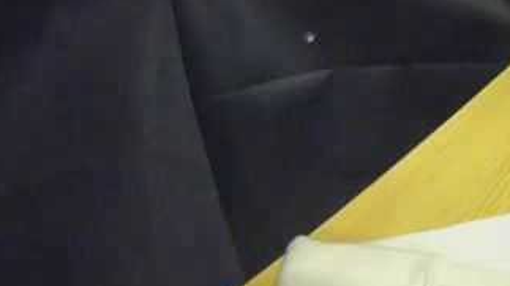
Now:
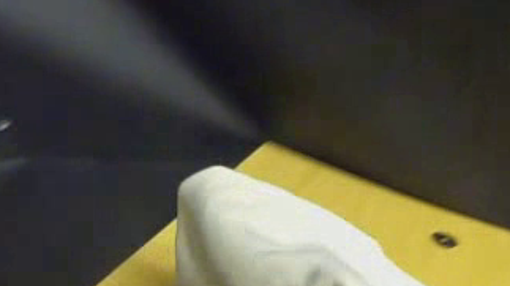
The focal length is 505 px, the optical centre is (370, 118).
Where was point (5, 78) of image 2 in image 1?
out of view
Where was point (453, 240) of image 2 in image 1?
out of view
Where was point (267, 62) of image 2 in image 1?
out of view
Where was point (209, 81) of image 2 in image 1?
out of view
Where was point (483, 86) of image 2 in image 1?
out of view
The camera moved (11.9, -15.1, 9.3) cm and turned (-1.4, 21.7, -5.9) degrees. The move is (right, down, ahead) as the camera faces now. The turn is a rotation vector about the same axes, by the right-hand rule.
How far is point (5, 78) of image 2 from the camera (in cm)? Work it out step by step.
In image 1: out of view, so can't triangulate
Depth: about 41.1 cm
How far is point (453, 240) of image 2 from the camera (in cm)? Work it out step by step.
In image 1: out of view, so can't triangulate
Depth: about 48.0 cm
